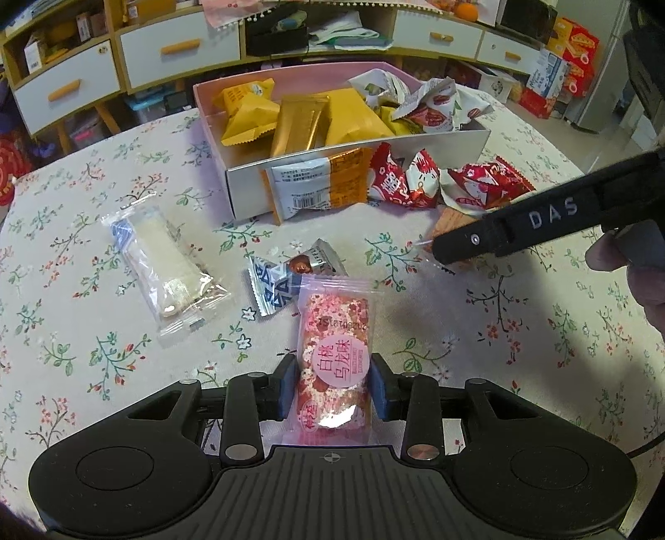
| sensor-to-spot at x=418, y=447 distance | 62 millimetres |
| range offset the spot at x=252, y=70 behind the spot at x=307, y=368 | 682 millimetres |
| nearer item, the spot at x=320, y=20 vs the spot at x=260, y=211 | The spot at x=260, y=211 |
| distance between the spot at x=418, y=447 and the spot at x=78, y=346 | 210 millimetres |
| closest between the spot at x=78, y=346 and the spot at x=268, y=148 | The spot at x=78, y=346 |
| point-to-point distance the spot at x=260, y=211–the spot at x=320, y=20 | 1007 millimetres |
